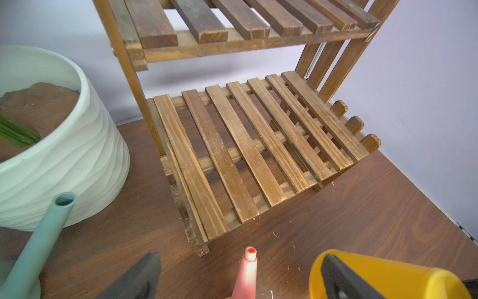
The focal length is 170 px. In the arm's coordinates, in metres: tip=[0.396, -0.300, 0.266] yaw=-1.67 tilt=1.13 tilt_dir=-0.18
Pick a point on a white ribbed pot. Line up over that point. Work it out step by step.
White ribbed pot: at (64, 160)
Going straight down, the gripper lands at: (214, 284)
Error right in the picture: about -0.189 m
Error up in the picture: about 0.099 m
Picture right, in the arm's axes = (cos(yaw), sin(yaw)) = (cos(-1.67), sin(-1.67)) = (-0.099, -0.995)
Picture up, in the arm's axes = (-sin(yaw), cos(yaw)) = (0.995, -0.099)
Move = error right * picture right + error up * picture up = -0.189 * (-0.099, -0.995) + 0.099 * (0.995, -0.099) = (0.117, 0.178) m
Target = tip + move = (0.396, -0.300) + (0.117, 0.178) = (0.513, -0.122) m
Distance to move = sqrt(0.117^2 + 0.178^2) = 0.213 m
Lined up to begin with (within 0.02 m)? 0.213 >= 0.02, so no
